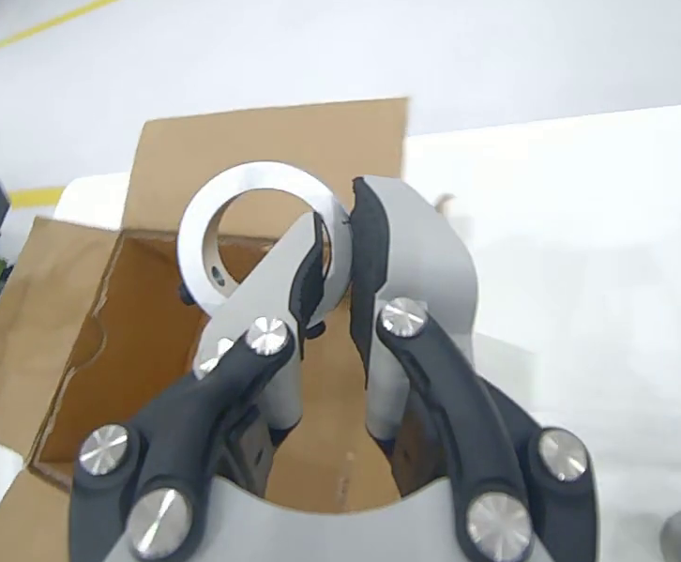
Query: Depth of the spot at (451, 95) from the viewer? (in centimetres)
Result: 123 centimetres
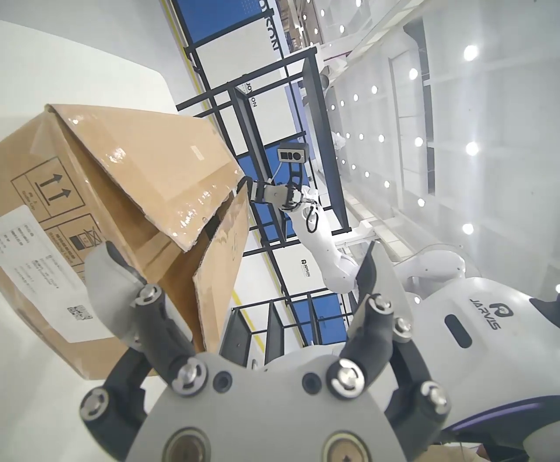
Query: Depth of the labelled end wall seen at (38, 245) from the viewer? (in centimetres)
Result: 14 centimetres
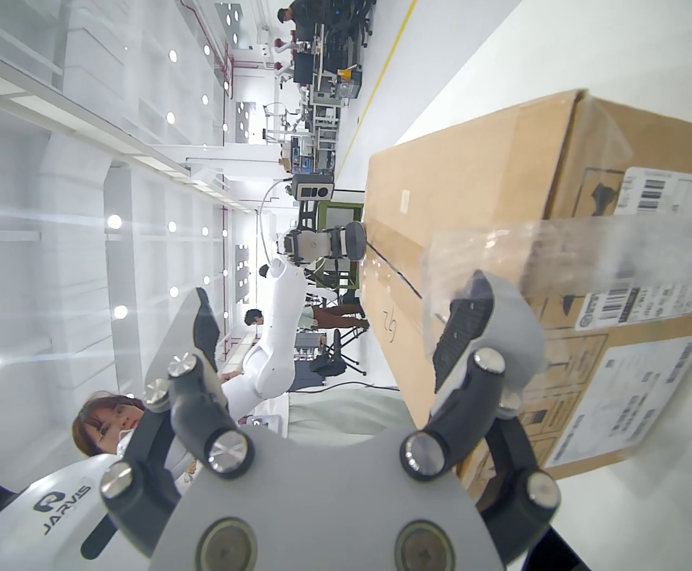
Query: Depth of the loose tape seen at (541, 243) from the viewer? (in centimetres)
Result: 10 centimetres
